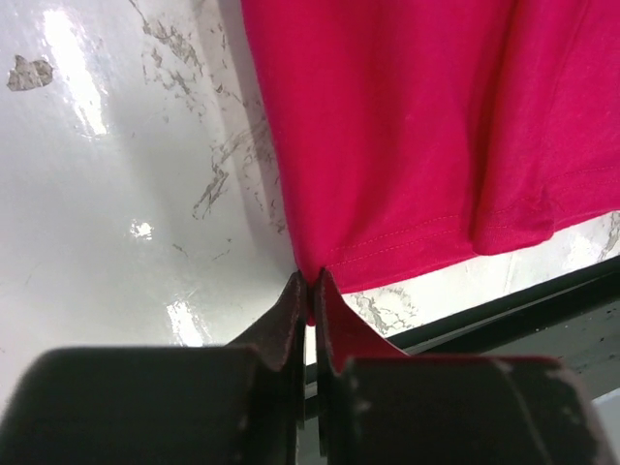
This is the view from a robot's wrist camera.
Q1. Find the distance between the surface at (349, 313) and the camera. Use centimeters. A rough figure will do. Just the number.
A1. 10

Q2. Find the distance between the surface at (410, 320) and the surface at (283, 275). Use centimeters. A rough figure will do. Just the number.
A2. 8

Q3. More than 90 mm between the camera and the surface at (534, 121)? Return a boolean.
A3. true

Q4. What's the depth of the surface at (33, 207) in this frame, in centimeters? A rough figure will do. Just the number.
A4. 11

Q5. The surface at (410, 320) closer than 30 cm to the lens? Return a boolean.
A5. true

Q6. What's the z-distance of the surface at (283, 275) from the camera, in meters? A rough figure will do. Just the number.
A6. 0.15

